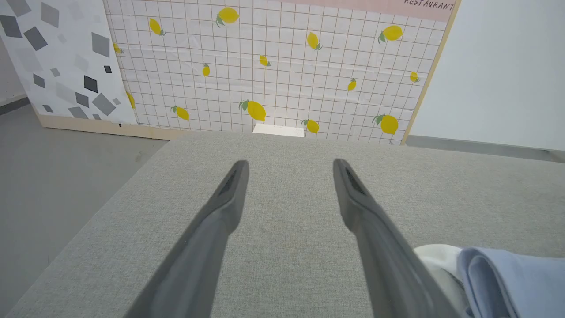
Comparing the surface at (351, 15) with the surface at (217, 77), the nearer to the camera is the surface at (351, 15).
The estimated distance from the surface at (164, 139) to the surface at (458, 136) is 57.9 in.
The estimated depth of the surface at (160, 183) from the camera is 12.3 in.
